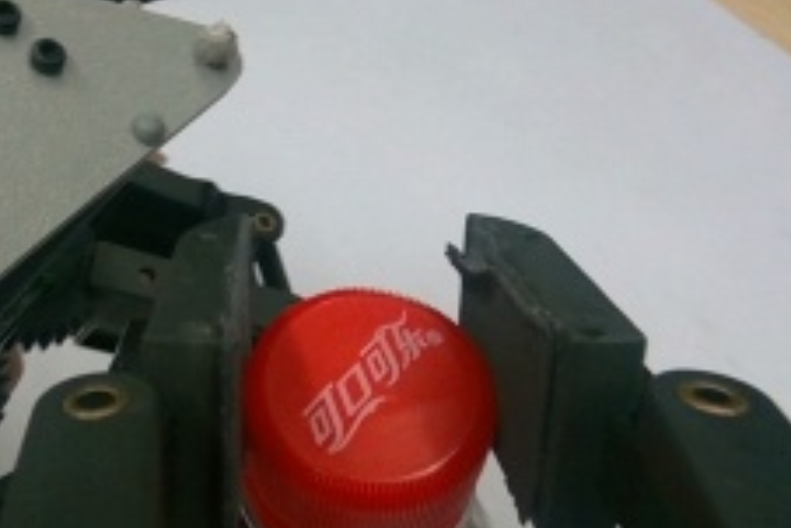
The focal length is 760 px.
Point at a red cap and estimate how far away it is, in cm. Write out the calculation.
Position in the image: (365, 421)
Endpoints: (243, 437), (491, 437)
Apparent span = 491 - 243 = 248 px
Actual span ~ 3.2 cm
Distance from the camera = focal length * actual span / apparent span = 760 * 3.2 / 248 = 9.8 cm
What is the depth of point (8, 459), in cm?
29.9
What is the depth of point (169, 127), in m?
0.080
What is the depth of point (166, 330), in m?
0.089
